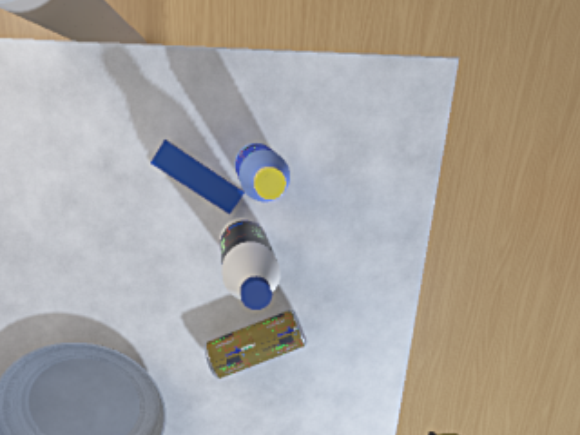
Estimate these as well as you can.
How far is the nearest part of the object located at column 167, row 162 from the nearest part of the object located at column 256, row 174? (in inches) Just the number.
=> 0.4
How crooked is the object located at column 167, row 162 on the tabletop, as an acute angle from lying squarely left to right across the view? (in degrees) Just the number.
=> 36
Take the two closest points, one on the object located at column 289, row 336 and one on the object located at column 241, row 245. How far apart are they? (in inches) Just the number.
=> 3.1
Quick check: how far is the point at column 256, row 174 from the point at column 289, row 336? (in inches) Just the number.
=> 9.6
